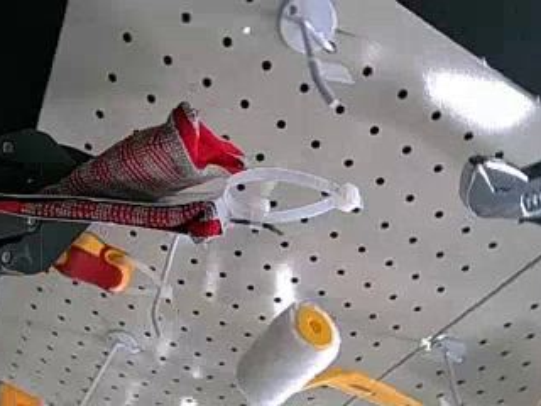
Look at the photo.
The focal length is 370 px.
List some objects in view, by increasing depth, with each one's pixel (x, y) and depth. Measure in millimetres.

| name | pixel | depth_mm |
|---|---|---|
| white paint roller | [301, 340] | 219 |
| white pegboard hook | [308, 27] | 224 |
| yellow handled tool | [88, 259] | 230 |
| white pegboard hook | [447, 349] | 367 |
| white pegboard hook | [120, 339] | 395 |

